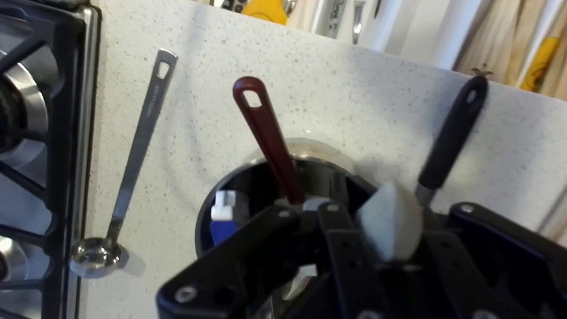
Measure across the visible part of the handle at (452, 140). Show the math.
Actual span ≈ 2.6 cm
Endpoints: (439, 134), (463, 146)
Apparent span = √((463 − 439)² + (146 − 134)²) = 27 px
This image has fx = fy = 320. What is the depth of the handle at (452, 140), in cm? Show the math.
Depth = focal length × actual span ÷ apparent span = 320 × 2.6 ÷ 27 = 30.8 cm
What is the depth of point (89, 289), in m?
0.462
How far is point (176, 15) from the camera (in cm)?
34.1
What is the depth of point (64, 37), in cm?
31.8
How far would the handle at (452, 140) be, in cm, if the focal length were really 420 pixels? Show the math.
Depth = focal length × actual span ÷ apparent span = 420 × 2.6 ÷ 27 = 40.4 cm
